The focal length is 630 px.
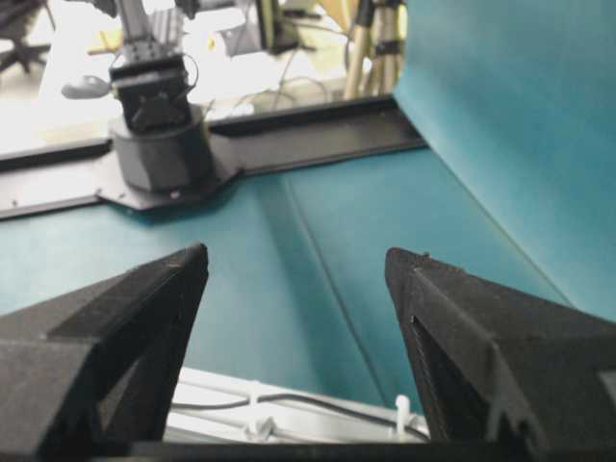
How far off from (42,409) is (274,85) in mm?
1295

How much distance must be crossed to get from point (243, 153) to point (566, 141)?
0.486 metres

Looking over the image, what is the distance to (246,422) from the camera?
1.736 ft

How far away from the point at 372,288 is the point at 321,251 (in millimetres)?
88

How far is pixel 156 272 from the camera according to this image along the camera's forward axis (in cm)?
12.0

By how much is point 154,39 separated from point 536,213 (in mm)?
542

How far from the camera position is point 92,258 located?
767 mm

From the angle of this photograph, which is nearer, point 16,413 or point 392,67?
point 16,413

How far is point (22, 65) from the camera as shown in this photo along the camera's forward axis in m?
3.480

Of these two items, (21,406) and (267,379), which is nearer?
(21,406)

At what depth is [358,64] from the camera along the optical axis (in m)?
1.224

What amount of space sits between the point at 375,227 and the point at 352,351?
0.208 meters

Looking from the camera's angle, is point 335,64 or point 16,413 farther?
point 335,64

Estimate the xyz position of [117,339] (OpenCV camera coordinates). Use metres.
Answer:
(-0.027, 0.014, 0.090)

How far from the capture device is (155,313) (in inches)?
4.32

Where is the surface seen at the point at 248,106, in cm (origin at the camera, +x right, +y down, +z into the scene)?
(-11.1, -26.8, 125.4)

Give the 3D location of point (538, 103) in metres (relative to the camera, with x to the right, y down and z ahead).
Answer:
(0.255, -0.149, 0.680)

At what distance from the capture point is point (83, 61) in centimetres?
150.9

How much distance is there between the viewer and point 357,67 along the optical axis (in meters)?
1.228

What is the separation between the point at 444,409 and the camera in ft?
0.406

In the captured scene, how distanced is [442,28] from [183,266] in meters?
0.853

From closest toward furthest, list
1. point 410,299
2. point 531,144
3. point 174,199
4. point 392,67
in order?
point 410,299 → point 531,144 → point 174,199 → point 392,67

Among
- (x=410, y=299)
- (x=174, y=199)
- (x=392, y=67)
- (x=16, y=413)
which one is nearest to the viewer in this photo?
(x=16, y=413)
